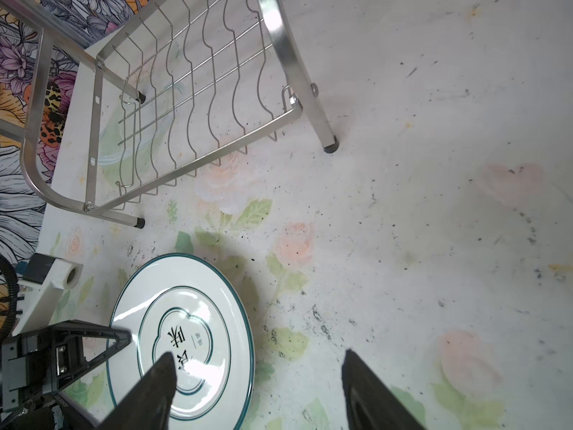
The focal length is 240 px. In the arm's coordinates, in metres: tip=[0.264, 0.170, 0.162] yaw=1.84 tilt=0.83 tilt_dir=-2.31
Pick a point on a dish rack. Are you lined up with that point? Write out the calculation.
Dish rack: pixel (194, 91)
Where the gripper would land, going straight down: (338, 316)
Gap right in the image ≈ -0.197 m
Gap up in the image ≈ 0.305 m
Image right, in the arm's axes = (cos(yaw), sin(yaw)) = (cos(1.84), sin(1.84)) = (-0.266, 0.964)
Image up, in the arm's axes = (-sin(yaw), cos(yaw)) = (-0.964, -0.266)
Move = gap right × image right + gap up × image up = -0.197 × (-0.266, 0.964) + 0.305 × (-0.964, -0.266) = (-0.242, -0.271) m
New position = tip + move = (0.264, 0.170) + (-0.242, -0.271) = (0.022, -0.101) m
Length of the move = √((-0.242)² + (-0.271)²) = 0.363 m
Lined up (within 0.02 m)? 0.363 ≥ 0.02, so no
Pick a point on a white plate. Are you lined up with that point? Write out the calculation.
White plate: pixel (180, 309)
Where the gripper would land, going straight down: (338, 316)
Gap right in the image ≈ -0.176 m
Gap up in the image ≈ 0.001 m
Image right, in the arm's axes = (cos(yaw), sin(yaw)) = (cos(1.84), sin(1.84)) = (-0.266, 0.964)
Image up, in the arm's axes = (-sin(yaw), cos(yaw)) = (-0.964, -0.266)
Move = gap right × image right + gap up × image up = -0.176 × (-0.266, 0.964) + 0.001 × (-0.964, -0.266) = (0.046, -0.170) m
New position = tip + move = (0.264, 0.170) + (0.046, -0.170) = (0.310, 0.000) m
Length of the move = √(0.046² + (-0.170)²) = 0.176 m
Lined up (within 0.02 m)? 0.176 ≥ 0.02, so no
